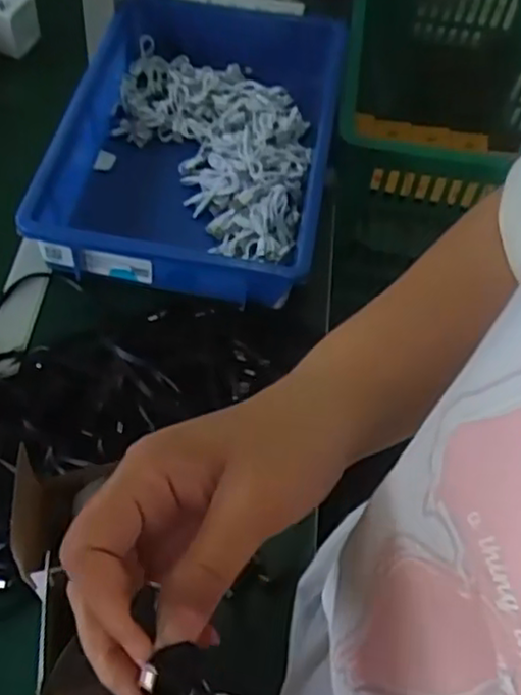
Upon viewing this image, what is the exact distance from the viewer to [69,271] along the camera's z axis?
28.39 inches

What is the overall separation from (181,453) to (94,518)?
3.8cm

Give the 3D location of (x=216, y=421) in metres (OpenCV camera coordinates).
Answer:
(-0.017, 0.029, 0.269)

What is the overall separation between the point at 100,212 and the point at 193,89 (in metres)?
0.214

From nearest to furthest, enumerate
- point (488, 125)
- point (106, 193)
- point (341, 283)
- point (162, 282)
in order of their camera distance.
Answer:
1. point (162, 282)
2. point (106, 193)
3. point (341, 283)
4. point (488, 125)

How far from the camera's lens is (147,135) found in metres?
0.849

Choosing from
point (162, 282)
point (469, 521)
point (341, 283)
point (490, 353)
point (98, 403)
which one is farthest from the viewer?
point (341, 283)

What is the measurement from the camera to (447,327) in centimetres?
30.7

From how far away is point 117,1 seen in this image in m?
0.887

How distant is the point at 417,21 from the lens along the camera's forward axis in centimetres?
111.4

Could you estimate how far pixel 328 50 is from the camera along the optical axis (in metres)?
0.904

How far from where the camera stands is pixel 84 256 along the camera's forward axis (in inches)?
27.78

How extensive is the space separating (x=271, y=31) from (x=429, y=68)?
418 mm

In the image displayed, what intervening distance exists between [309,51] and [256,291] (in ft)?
1.289

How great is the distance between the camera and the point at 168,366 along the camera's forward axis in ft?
2.094

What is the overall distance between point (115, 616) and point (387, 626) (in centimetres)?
10.1

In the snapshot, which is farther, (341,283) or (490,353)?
(341,283)

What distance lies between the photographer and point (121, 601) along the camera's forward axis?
0.226m

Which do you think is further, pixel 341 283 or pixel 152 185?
pixel 341 283

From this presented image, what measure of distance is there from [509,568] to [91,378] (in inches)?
19.87

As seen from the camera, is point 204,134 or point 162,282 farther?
point 204,134

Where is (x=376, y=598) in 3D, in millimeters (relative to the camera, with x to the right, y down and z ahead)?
(44, 96, 266)

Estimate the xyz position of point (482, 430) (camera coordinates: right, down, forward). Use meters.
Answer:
(0.062, 0.023, 0.200)
